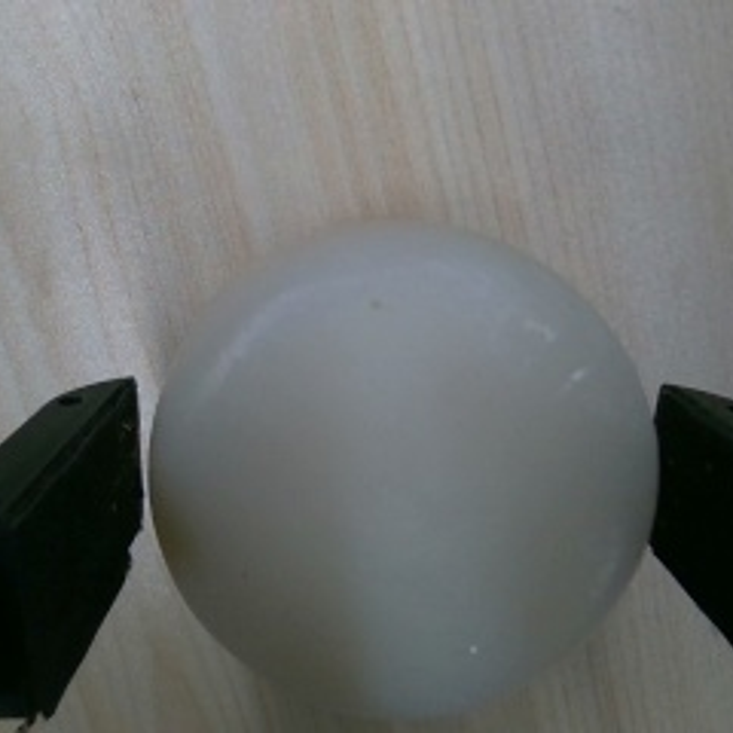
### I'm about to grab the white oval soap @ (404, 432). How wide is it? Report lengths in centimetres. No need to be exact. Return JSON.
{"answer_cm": 6}

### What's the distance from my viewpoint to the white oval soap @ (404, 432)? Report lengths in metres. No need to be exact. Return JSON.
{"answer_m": 0.08}

